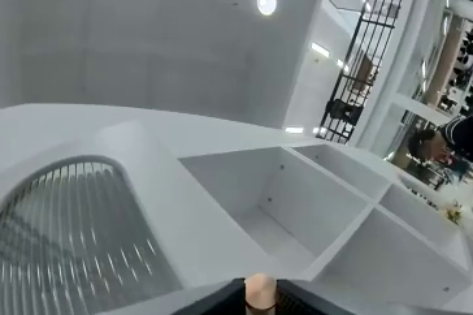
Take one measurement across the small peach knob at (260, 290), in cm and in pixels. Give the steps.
Physical size ≈ 1.7 cm
Opposite edges: (260, 273), (260, 310)
Size in pixels = 310 - 273 = 37 px
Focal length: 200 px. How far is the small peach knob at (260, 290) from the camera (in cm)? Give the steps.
Distance = focal length * physical size / size in pixels = 200 * 1.7 / 37 = 9.2 cm
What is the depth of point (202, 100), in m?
4.616
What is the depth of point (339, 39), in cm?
514.9
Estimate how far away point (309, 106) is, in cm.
583.3
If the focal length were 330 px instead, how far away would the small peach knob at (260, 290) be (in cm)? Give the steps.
Distance = focal length * physical size / size in pixels = 330 * 1.7 / 37 = 15.2 cm
